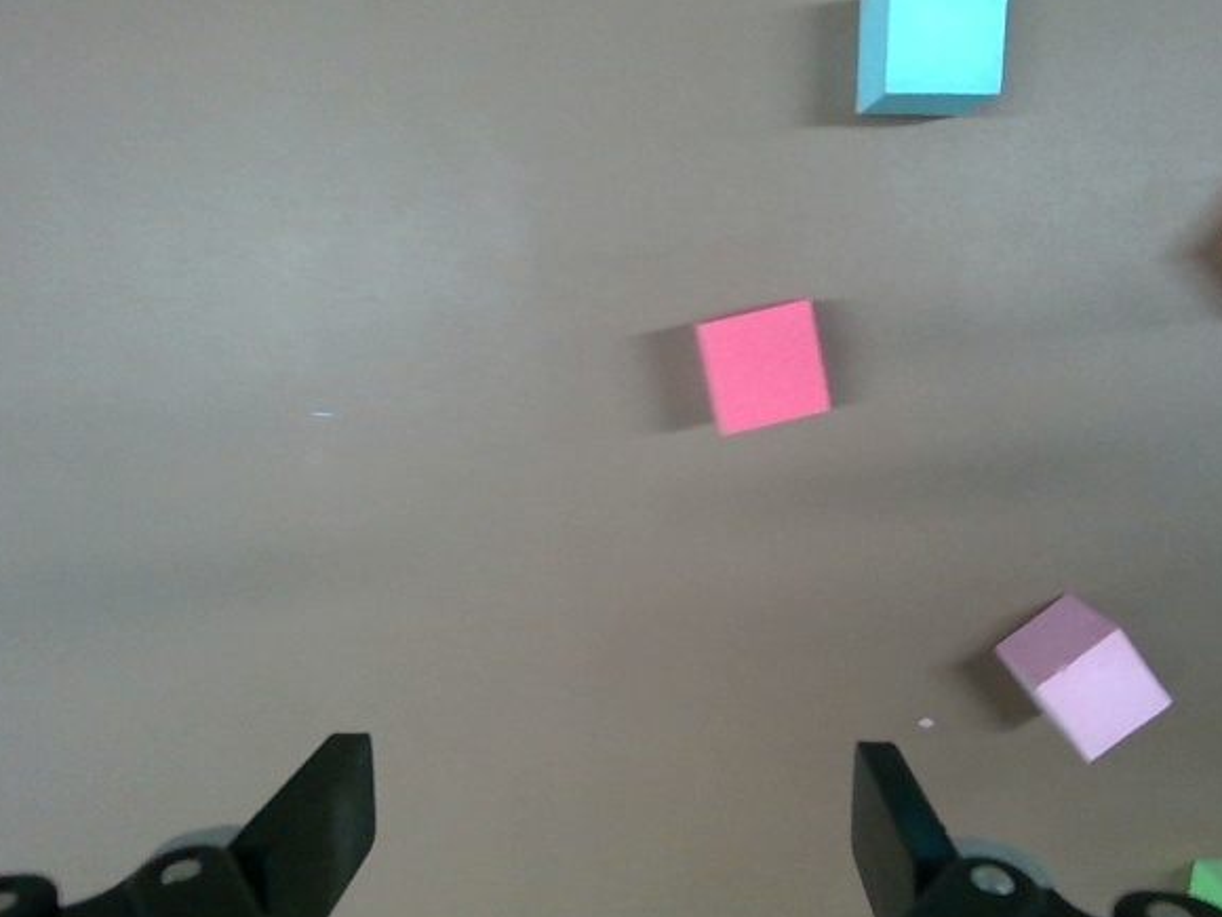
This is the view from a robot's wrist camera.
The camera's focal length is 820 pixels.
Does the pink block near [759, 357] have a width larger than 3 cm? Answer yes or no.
Yes
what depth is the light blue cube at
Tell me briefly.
The camera is 39.6 cm from the light blue cube.
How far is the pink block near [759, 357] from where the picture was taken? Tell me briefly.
It's roughly 43.0 cm from the lens.
